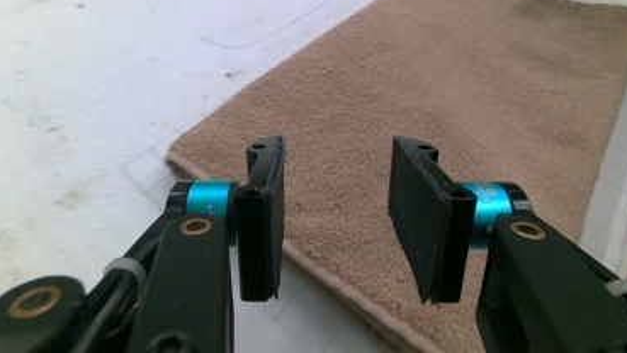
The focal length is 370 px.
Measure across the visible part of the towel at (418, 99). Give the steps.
Physical span ~ 21.1 cm
Edge pixels: (329, 31), (582, 226)
Apparent span = sqrt((582 - 329)**2 + (226 - 31)**2) = 319 px
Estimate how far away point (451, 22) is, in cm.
32.8
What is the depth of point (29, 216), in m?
0.18
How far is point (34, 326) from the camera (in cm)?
5.0
